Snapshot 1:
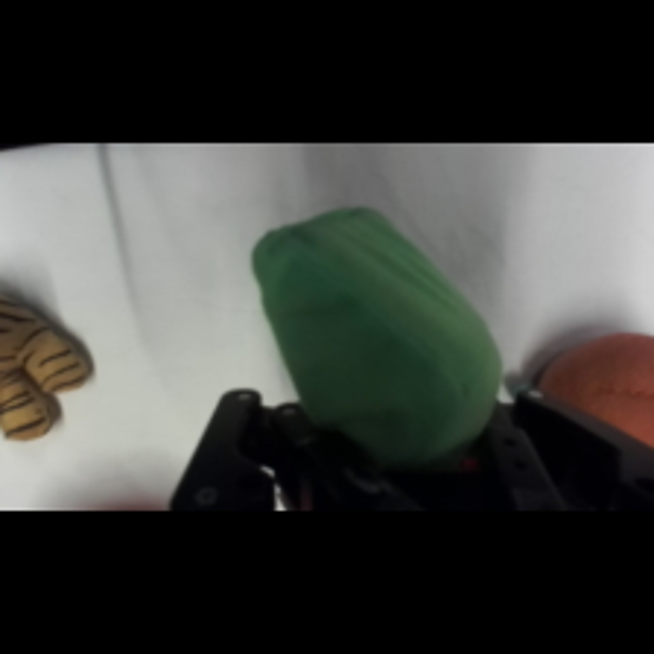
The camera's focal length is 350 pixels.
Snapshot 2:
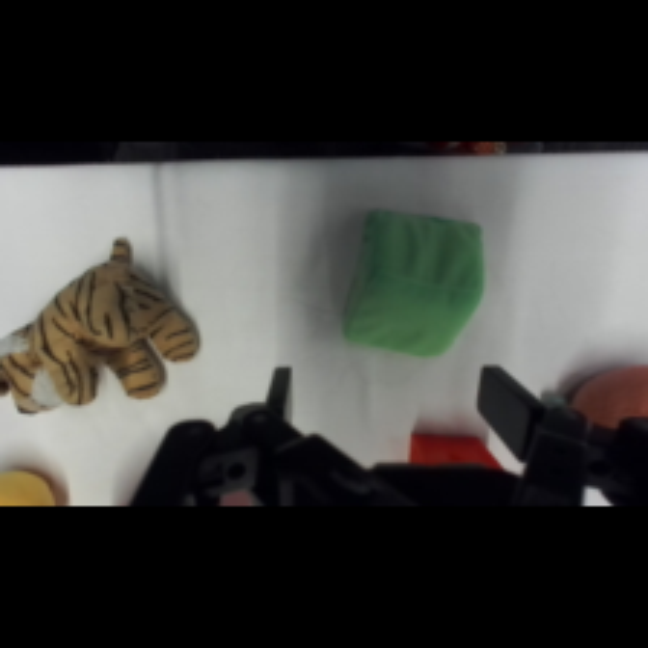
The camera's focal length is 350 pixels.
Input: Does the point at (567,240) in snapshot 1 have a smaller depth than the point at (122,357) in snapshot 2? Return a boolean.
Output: True
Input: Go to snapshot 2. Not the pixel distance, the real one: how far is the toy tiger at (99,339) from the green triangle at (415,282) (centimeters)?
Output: 20.4 centimeters.
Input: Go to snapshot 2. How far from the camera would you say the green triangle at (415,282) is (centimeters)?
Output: 22.2 centimeters.
